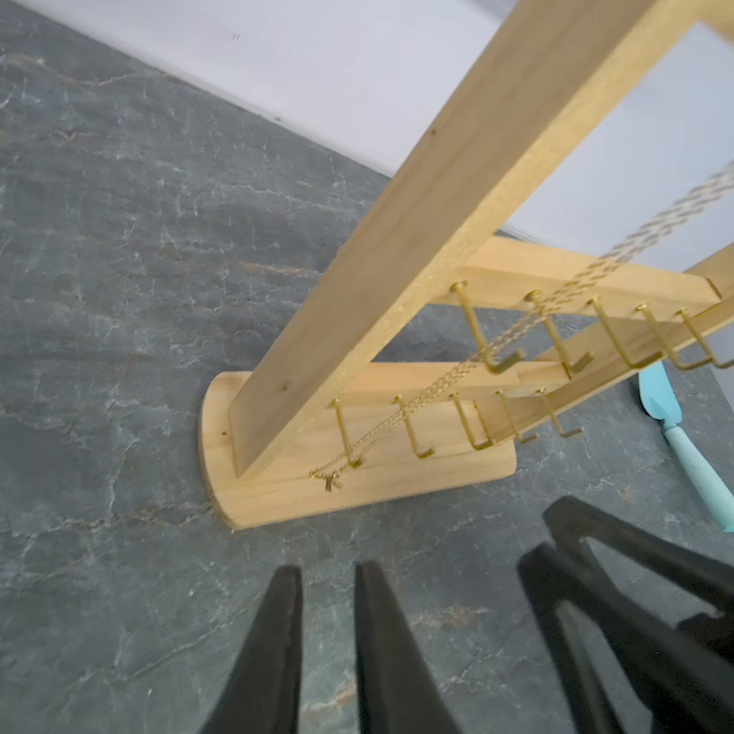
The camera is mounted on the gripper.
How much space is there between your fingertips and the hook at 428,452? A rough figure will do. Say it as you would aloud.
nine inches
